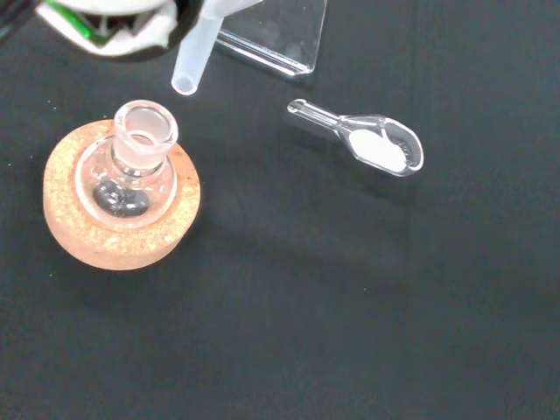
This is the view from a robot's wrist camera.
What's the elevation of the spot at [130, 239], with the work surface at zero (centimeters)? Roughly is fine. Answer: 3 centimetres.
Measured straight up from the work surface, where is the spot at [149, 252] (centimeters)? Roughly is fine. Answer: 3 centimetres.
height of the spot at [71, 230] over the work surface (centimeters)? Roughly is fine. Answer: 3 centimetres.
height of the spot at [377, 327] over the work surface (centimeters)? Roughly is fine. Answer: 0 centimetres.
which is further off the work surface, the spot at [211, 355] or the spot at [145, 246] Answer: The spot at [145, 246].
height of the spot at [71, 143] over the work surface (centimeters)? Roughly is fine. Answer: 3 centimetres.
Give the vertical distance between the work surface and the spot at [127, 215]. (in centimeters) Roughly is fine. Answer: 3 centimetres.
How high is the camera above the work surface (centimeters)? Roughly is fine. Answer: 30 centimetres.
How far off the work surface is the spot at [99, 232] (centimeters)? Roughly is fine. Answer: 3 centimetres.
